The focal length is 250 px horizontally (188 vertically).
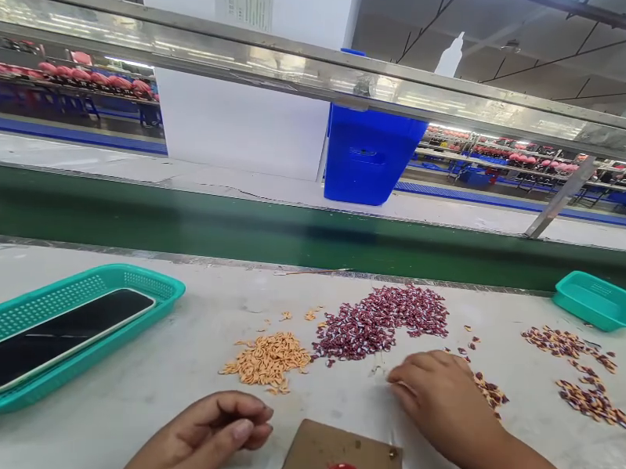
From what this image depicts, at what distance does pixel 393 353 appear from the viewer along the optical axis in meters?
0.391

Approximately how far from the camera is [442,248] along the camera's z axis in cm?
77.1

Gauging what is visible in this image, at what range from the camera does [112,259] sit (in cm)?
55.6

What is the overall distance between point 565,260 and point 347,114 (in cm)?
104.2

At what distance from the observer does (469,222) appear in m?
0.976

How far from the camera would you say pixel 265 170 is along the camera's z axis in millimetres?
1253

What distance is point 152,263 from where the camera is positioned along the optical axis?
55.7 centimetres

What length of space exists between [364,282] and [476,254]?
19.13 inches

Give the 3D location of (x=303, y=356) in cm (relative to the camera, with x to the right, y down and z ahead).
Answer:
(-1.0, 23.0, 38.4)

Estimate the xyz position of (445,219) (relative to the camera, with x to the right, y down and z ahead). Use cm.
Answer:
(55.9, -8.4, 96.9)

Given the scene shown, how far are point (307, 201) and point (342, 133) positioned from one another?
1.124ft

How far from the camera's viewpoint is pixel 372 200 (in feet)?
3.355

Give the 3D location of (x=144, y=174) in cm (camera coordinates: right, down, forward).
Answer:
(-60.6, -29.9, 102.9)

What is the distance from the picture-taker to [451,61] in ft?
1.094

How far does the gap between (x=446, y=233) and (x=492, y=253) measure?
0.573ft

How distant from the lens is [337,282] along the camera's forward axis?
1.739 ft
